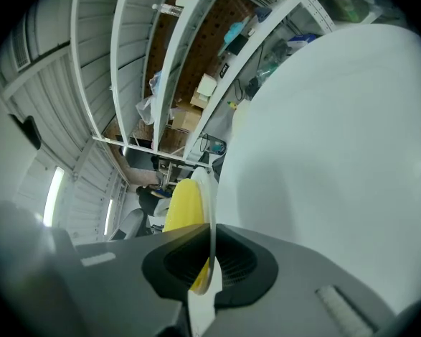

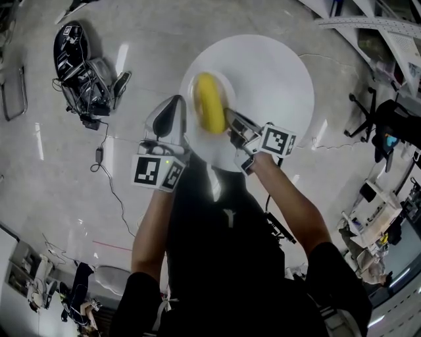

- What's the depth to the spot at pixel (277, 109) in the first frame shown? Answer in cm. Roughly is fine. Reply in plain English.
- From where the picture was taken, the spot at pixel (277, 109) in the first frame shown is about 15 cm away.
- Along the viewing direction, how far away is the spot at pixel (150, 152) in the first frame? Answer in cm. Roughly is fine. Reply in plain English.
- The depth of the spot at pixel (150, 152) in the first frame is 137 cm.
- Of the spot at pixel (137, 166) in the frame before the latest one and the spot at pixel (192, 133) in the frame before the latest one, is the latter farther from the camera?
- No.
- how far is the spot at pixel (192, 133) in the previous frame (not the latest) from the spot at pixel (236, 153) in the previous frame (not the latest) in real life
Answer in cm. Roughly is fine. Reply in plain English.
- The spot at pixel (236, 153) in the previous frame (not the latest) and the spot at pixel (192, 133) in the previous frame (not the latest) sit about 111 cm from each other.
